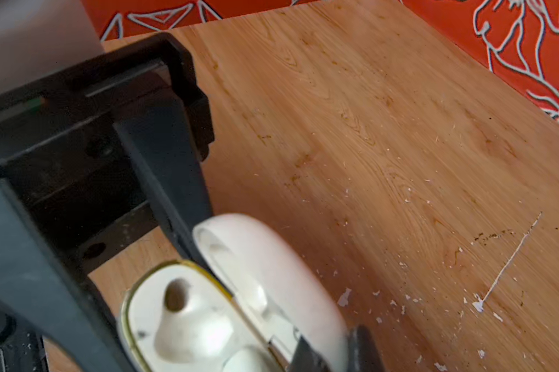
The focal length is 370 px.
the raised lid at <271, 273> distance (gripper tips) (mm):
25
